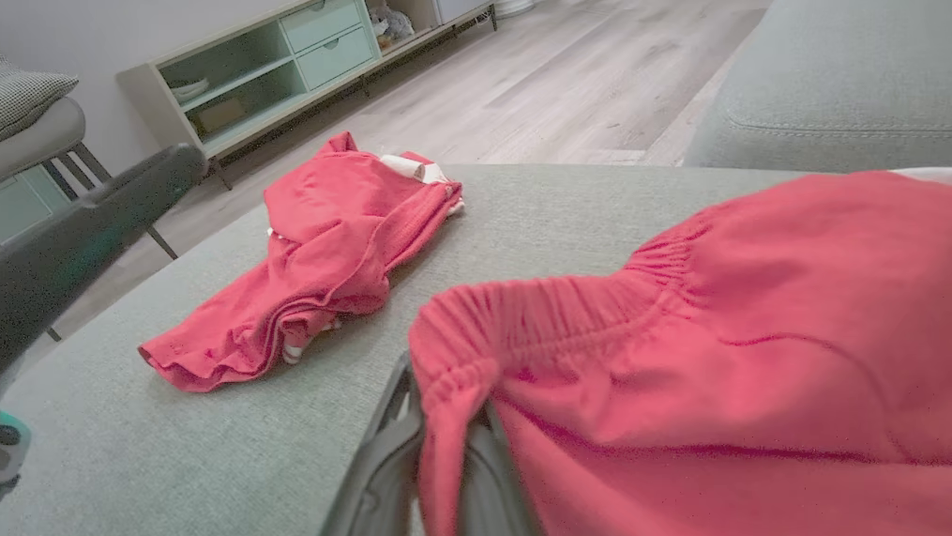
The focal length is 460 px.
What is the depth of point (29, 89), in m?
1.251
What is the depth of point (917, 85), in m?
0.353
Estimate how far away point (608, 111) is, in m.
1.355
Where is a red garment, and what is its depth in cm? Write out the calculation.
Location: (355, 215)
Endpoints: (209, 389), (387, 168)
Size in the image = sqrt((387 - 209)**2 + (389 - 168)**2) = 284 px
Physical size ~ 18.5 cm
Depth = focal length * physical size / size in the image = 460 * 18.5 / 284 = 30.0 cm
